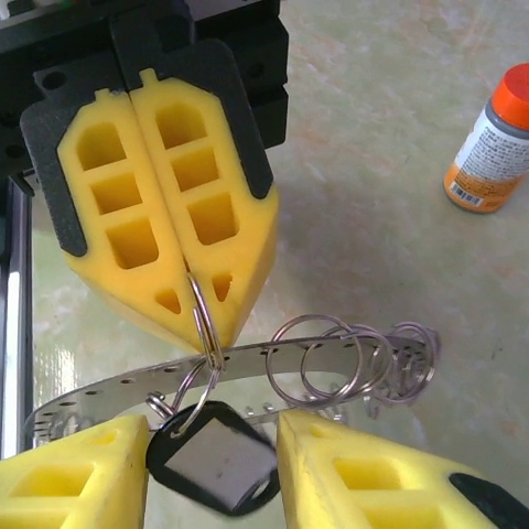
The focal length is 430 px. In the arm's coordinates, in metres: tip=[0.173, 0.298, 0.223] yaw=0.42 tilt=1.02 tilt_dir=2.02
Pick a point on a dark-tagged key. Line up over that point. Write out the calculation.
Dark-tagged key: pixel (213, 454)
Spot straight below the gripper: (212, 433)
Error right in the picture ≈ 0.000 m
Error up in the picture ≈ -0.004 m
Picture right, in the arm's axes = (cos(yaw), sin(yaw)) = (cos(0.42), sin(0.42)) = (0.913, 0.408)
Picture up, in the arm's axes = (-sin(yaw), cos(yaw)) = (-0.408, 0.913)
Move = error right × picture right + error up × picture up = 0.000 × (0.913, 0.408) + (-0.004) × (-0.408, 0.913) = (0.002, -0.004) m
New position = tip + move = (0.173, 0.298) + (0.002, -0.004) = (0.175, 0.294) m
Length of the move = √(0.002² + (-0.004)²) = 0.004 m
Lined up before moving (within 0.02 m)? 0.004 < 0.02, so yes
